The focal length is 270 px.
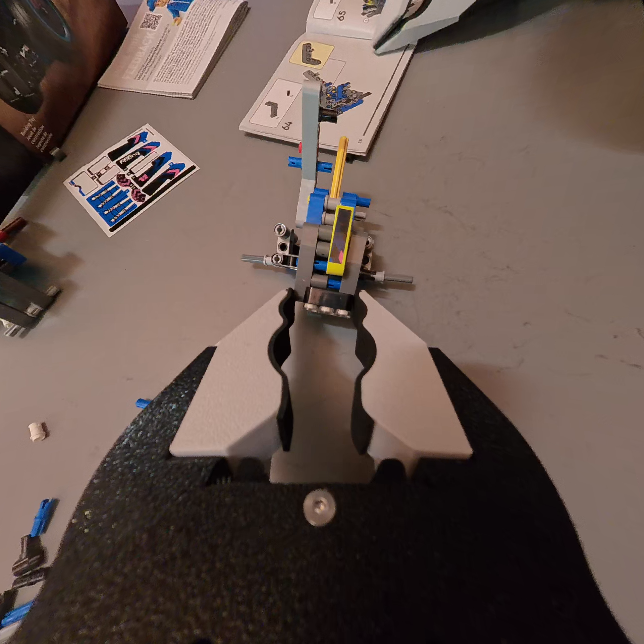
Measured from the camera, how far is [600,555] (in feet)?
0.381

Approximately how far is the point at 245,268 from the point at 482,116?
208 millimetres

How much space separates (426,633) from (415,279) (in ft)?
0.497

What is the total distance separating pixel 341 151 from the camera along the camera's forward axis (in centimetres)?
14.6

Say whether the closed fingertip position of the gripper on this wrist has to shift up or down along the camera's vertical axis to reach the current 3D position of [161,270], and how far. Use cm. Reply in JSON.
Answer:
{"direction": "up", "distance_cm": 2.1}

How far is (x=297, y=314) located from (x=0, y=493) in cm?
18.8

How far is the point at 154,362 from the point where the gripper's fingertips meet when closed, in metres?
0.109

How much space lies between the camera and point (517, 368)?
0.471 ft

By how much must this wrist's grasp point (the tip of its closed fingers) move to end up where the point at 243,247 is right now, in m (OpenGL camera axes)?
(-0.054, 0.036, -0.032)

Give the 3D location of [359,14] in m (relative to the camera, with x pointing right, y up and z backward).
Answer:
(0.033, 0.268, -0.235)

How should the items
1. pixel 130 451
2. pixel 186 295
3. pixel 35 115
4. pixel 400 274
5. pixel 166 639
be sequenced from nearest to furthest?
pixel 166 639
pixel 130 451
pixel 400 274
pixel 186 295
pixel 35 115

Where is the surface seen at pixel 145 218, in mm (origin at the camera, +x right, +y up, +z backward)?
(-131, 77, -200)

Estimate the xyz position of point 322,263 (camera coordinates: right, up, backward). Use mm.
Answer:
(0, 30, -140)

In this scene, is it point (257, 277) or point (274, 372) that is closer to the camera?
point (274, 372)

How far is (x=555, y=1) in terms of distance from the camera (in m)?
0.234

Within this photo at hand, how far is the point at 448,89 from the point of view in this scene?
213mm

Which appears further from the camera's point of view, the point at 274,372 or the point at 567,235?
the point at 567,235

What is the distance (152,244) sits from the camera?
19.2cm

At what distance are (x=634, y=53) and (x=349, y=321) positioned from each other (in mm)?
306

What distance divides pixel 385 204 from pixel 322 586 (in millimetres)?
193

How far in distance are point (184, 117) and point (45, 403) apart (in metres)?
0.239

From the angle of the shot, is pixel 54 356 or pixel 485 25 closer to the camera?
pixel 54 356

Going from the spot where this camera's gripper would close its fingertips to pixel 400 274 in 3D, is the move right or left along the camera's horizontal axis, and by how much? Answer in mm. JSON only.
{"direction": "right", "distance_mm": 45}

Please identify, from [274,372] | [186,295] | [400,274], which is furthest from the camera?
[186,295]

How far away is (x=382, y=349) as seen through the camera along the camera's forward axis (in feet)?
0.308

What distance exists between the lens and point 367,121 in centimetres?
20.6

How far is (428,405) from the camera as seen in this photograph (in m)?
0.074
